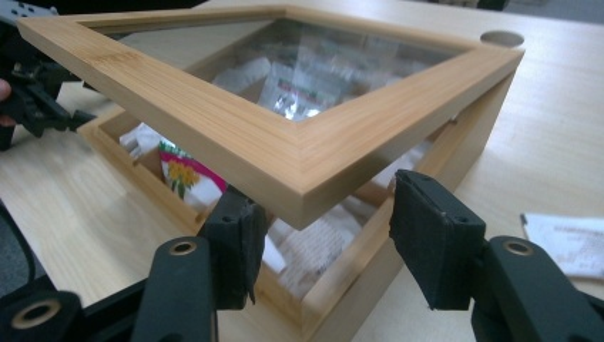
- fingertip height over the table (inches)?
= 4.4
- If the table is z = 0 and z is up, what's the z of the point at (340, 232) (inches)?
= 2.1
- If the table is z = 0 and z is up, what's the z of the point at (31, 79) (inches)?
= 2.8
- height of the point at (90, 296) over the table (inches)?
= 0.0
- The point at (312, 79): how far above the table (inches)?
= 3.1
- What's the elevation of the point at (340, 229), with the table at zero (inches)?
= 2.1
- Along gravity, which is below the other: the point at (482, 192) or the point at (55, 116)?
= point at (482, 192)
